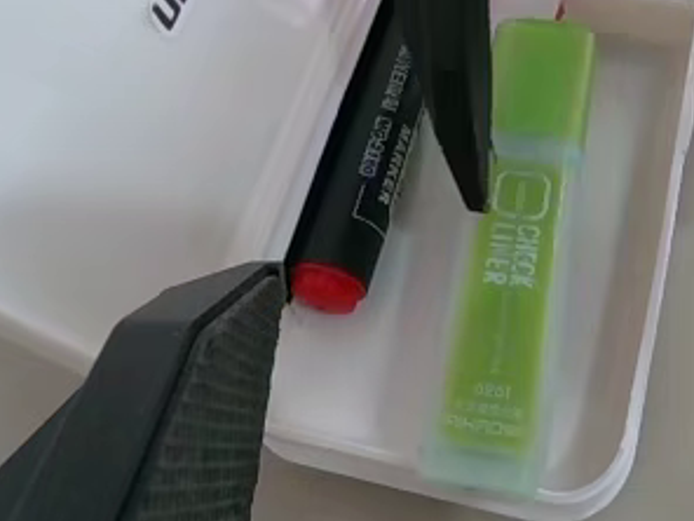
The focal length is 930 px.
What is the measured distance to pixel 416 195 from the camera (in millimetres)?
234

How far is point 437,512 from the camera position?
19.7 cm

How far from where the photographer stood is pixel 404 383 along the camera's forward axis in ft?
0.697

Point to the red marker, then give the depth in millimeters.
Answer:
[376, 139], 224 millimeters

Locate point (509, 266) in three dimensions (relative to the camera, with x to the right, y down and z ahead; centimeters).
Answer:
(3.7, 0.1, 20.9)

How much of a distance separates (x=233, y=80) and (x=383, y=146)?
0.125 ft

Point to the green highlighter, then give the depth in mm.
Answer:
(512, 247), 211 mm

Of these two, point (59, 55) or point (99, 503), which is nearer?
point (99, 503)

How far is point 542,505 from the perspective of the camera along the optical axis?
0.612ft

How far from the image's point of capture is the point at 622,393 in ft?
0.636

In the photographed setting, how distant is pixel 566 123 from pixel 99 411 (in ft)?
0.560

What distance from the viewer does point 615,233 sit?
0.707 ft

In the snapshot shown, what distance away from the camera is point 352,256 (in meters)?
0.212

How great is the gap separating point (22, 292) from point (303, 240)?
6.2cm

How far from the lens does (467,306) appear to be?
20.7 cm

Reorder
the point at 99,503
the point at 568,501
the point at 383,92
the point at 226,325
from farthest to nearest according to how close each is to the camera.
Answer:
the point at 383,92 > the point at 568,501 > the point at 226,325 > the point at 99,503

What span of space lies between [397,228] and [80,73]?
8.2cm

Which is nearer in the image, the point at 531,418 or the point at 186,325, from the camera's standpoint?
the point at 186,325

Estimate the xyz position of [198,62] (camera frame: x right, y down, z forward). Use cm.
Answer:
(-3.3, -4.5, 21.3)
